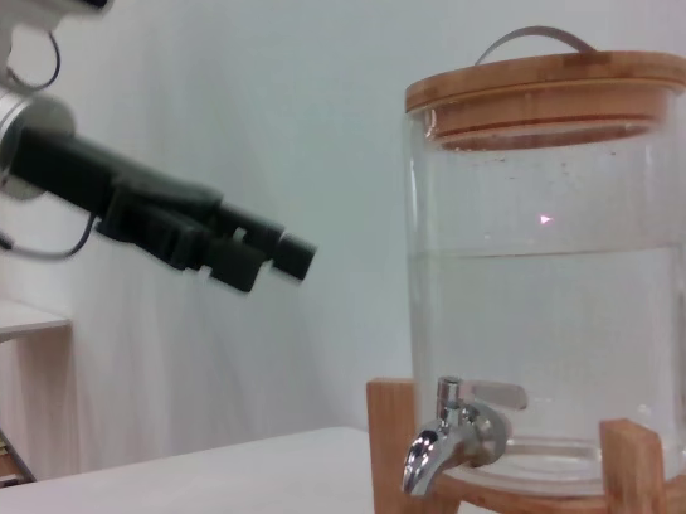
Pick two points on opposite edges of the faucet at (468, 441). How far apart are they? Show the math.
Real span ≈ 4.4 cm
Edge pixels: (427, 424), (501, 455)
Apparent span = √((501 − 427)² + (455 − 424)²) = 80 px
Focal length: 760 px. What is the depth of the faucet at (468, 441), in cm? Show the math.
Distance = focal length × real span / apparent span = 760 × 4.4 / 80 = 41.8 cm
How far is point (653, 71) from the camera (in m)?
0.382
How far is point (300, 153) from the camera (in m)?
1.007
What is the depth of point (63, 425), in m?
2.187
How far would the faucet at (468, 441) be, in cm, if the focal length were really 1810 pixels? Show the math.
Distance = focal length × real span / apparent span = 1810 × 4.4 / 80 = 99.6 cm
